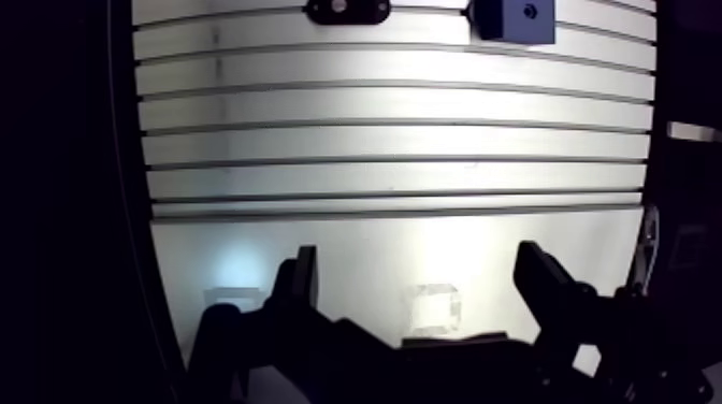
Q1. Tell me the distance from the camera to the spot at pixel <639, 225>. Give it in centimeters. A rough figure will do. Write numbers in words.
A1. fifty-eight centimetres

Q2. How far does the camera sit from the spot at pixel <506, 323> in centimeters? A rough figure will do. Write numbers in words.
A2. sixty-three centimetres

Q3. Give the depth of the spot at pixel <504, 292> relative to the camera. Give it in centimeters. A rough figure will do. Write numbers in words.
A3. sixty-two centimetres

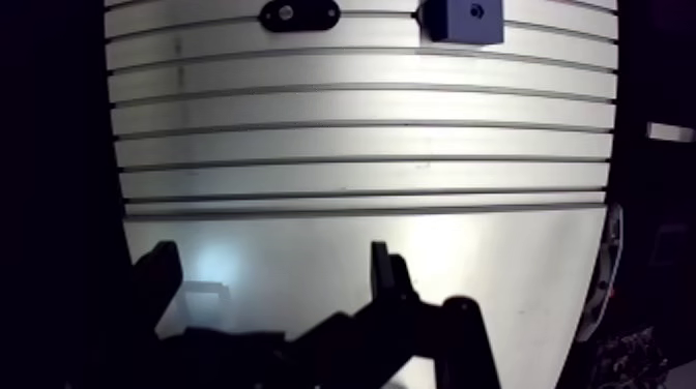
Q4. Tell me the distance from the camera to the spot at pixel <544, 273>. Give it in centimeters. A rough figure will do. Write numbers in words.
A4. sixty-one centimetres

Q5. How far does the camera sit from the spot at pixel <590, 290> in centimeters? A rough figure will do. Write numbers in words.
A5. sixty-four centimetres

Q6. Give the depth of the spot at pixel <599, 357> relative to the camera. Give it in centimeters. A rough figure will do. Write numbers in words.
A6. one hundred eighty centimetres

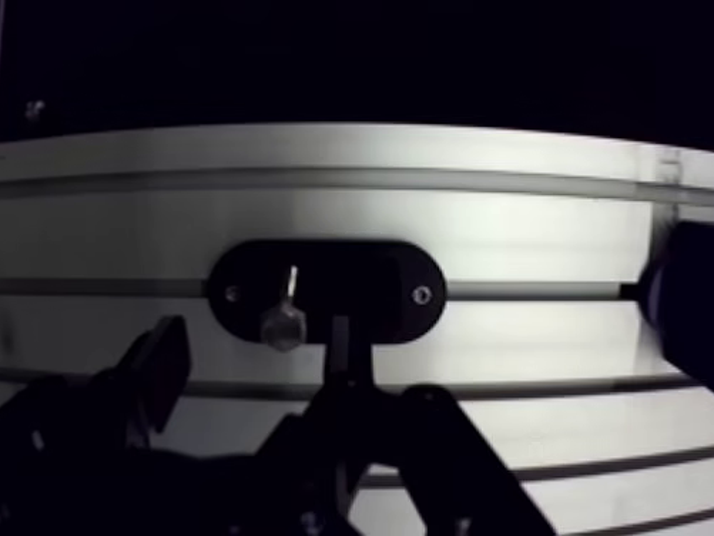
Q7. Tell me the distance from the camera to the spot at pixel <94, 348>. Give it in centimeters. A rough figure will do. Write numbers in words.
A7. twenty-five centimetres

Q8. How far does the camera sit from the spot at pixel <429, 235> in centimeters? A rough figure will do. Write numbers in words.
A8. twenty-four centimetres

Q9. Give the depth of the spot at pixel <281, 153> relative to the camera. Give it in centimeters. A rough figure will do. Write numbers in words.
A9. twenty-three centimetres

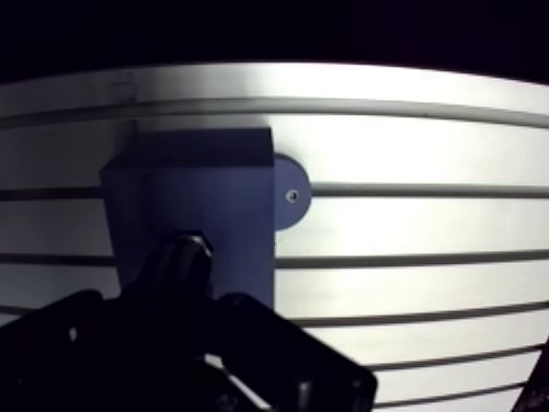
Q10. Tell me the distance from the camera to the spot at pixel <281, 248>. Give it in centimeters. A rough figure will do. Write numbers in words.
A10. twenty-six centimetres

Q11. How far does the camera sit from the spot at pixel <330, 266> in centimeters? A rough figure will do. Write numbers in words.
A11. twenty-seven centimetres

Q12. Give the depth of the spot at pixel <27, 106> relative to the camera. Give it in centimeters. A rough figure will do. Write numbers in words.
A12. twenty-two centimetres

